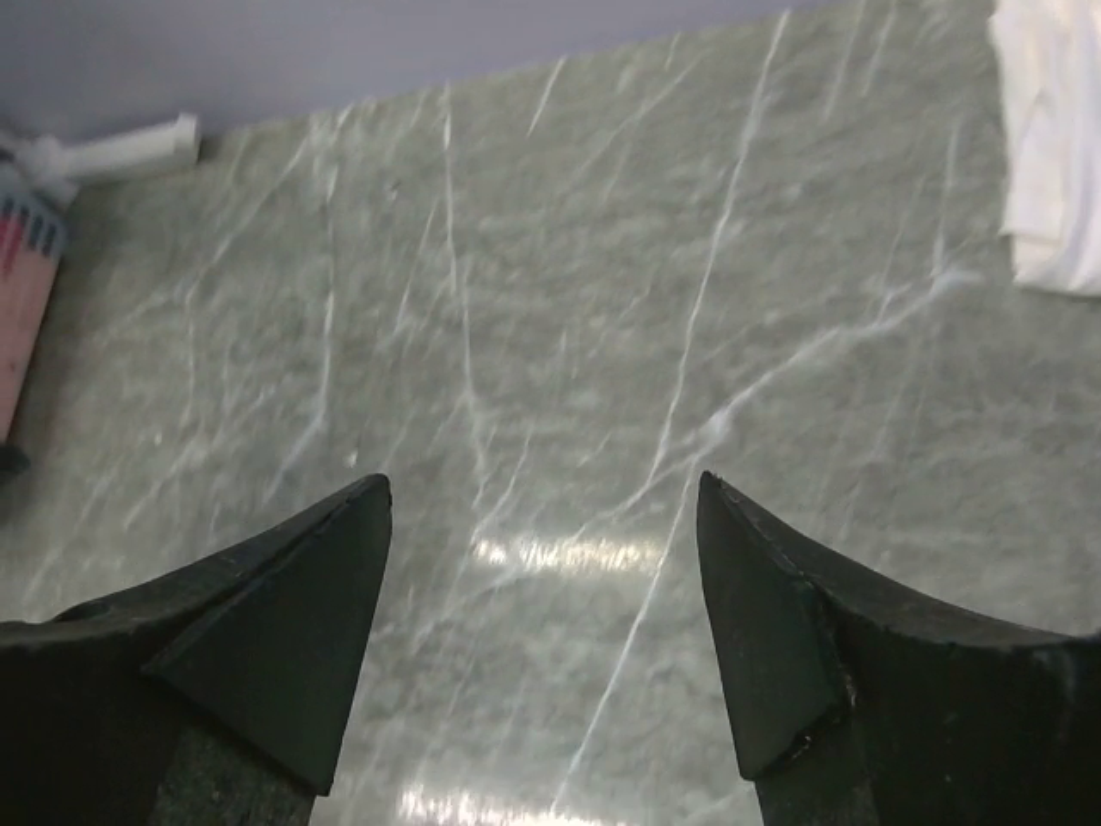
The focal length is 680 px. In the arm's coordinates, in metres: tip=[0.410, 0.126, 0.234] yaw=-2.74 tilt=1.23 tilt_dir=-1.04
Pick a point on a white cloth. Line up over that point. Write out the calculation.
White cloth: at (1045, 42)
Going straight down, the gripper lands at: (707, 579)
Gap right in the image ~ 0.200 m
Gap up in the image ~ 0.270 m
Image right, in the arm's axes = (cos(yaw), sin(yaw)) = (cos(-2.74), sin(-2.74)) = (-0.920, -0.391)
Image up, in the arm's axes = (-sin(yaw), cos(yaw)) = (0.391, -0.920)
Move = gap right * image right + gap up * image up = 0.200 * (-0.920, -0.391) + 0.270 * (0.391, -0.920) = (-0.078, -0.327) m
Target = tip + move = (0.410, 0.126) + (-0.078, -0.327) = (0.332, -0.201) m
Distance to move = sqrt((-0.078)**2 + (-0.327)**2) = 0.336 m
Lined up before moving (within 0.02 m)? 0.336 >= 0.02, so no
